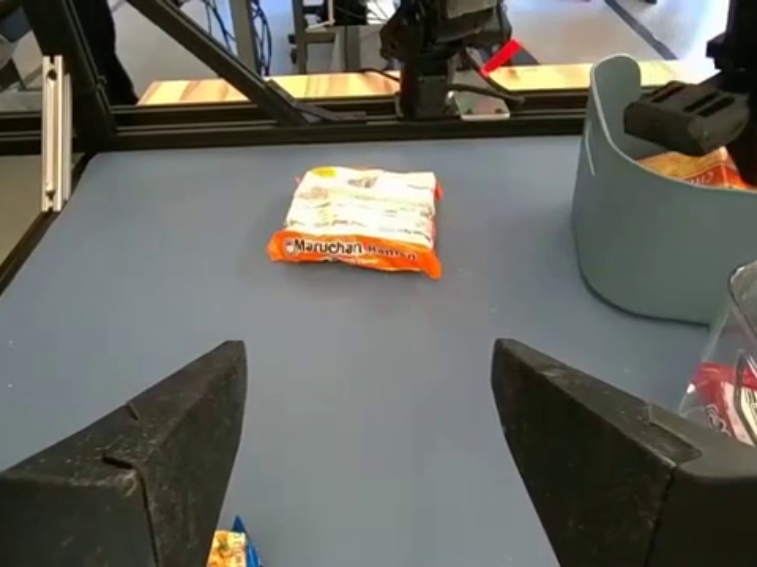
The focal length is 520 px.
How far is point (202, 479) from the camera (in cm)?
7.9
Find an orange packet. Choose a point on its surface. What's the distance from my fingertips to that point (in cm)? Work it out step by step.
Where the fingertips would meet: at (383, 369), depth ≈ 10.9 cm
Orange packet: at (357, 224), depth ≈ 38.6 cm
Forward = object depth - fingertip depth = 38.6 - 10.9 = 27.7 cm
Right of the fingertips ≈ 0.7 cm
Down from the fingertips ≈ -6.1 cm
Total distance = √(forward² + right² + down²) = √(27.7² + 0.7² + (-6.1)²) = 28.4 cm
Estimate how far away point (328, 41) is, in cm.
229.2
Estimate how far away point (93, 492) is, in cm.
4.9
